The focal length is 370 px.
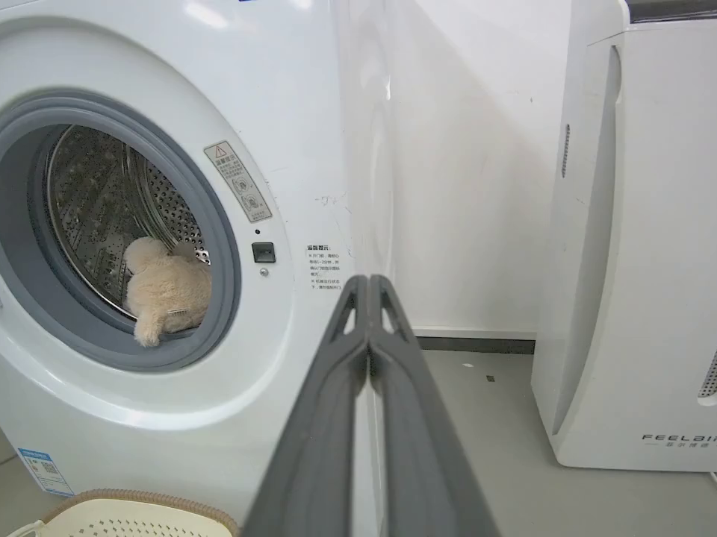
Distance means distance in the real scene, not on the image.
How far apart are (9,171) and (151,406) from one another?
344 mm

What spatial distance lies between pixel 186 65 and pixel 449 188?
2.035 feet

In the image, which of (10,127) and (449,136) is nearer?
(10,127)

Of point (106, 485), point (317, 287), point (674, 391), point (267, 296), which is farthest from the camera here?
point (106, 485)

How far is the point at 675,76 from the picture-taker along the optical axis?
36.9cm

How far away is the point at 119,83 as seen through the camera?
33.8cm

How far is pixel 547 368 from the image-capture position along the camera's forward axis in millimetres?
672

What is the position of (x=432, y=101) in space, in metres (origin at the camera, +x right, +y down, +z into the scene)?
(0.153, -0.347, 0.753)

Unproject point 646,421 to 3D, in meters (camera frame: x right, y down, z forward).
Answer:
(0.443, 0.236, 0.549)

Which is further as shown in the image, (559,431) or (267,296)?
(559,431)

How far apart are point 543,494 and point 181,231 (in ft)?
2.450

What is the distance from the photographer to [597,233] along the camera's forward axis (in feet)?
1.597

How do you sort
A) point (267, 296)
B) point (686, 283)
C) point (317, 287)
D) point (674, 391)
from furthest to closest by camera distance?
point (674, 391), point (686, 283), point (267, 296), point (317, 287)

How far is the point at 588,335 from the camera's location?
54.7 cm

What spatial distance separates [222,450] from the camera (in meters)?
0.489

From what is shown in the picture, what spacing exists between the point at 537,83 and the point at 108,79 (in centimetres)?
71.5

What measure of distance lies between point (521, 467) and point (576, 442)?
114 millimetres

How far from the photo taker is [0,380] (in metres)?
0.524

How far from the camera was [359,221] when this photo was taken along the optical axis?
1.131 feet

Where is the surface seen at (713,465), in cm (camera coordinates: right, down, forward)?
(58.5, 32.6, 57.1)

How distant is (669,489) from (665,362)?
264 mm

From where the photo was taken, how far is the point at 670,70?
0.368 meters

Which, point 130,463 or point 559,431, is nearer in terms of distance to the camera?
point 130,463
